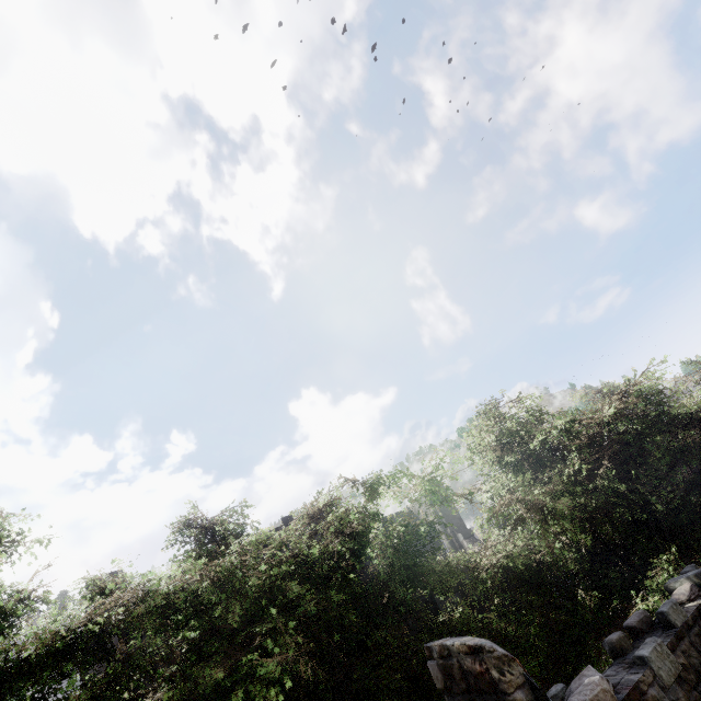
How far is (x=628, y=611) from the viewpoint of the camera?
9.97 metres

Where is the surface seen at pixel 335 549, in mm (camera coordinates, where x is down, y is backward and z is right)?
(5690, -10031, -423)

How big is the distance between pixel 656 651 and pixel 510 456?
6.68 m

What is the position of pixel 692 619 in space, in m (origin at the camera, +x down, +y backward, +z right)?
(4.76, -6.21, 6.07)

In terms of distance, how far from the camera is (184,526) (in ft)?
32.5

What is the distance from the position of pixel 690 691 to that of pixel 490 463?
309 inches

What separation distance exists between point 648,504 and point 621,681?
24.5 feet

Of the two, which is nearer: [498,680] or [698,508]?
[498,680]

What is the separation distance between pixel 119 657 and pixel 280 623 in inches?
115

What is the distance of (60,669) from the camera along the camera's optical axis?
5.41 metres

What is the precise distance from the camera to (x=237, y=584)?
600 cm

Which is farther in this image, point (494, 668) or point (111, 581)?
point (111, 581)

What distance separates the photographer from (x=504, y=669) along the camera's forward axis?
3.99m

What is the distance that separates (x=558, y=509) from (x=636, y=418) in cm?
396

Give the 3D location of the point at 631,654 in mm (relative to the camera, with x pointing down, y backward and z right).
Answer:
(4993, -5758, 4615)

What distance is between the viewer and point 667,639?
18.9ft

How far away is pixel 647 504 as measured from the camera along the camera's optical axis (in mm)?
10945

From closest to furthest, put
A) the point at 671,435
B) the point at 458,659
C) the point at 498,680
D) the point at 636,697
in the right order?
the point at 498,680 → the point at 458,659 → the point at 636,697 → the point at 671,435

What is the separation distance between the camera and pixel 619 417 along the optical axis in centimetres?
1072

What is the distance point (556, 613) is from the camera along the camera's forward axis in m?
9.60

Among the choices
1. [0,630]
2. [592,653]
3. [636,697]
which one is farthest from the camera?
[592,653]

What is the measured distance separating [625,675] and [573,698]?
1.43 metres

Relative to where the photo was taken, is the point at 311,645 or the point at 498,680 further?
the point at 311,645
